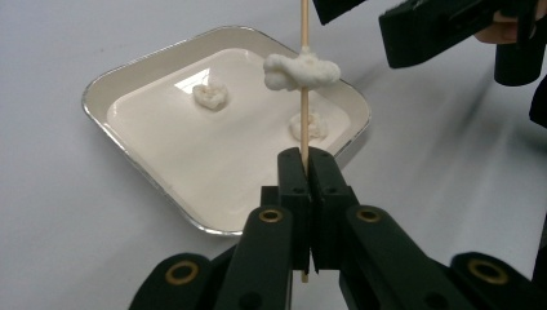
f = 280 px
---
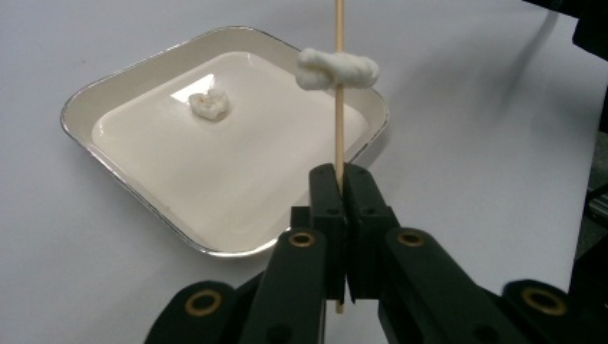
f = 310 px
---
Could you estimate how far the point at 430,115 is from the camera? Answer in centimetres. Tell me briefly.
It's roughly 23.0 cm from the lens.
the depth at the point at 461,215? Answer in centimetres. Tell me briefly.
About 17.6 cm from the camera.
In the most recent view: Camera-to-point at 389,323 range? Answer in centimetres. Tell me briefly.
6.9 cm.
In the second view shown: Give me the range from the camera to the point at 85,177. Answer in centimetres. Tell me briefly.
Somewhere near 16.6 cm.
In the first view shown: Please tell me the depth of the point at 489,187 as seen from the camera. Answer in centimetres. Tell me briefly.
Roughly 19.1 cm.
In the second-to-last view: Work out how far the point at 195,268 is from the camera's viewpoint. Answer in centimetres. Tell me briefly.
Somewhere near 5.7 cm.
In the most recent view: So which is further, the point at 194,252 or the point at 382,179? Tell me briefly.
The point at 382,179.
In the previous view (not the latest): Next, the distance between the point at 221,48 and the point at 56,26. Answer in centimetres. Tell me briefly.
Just about 14.5 cm.
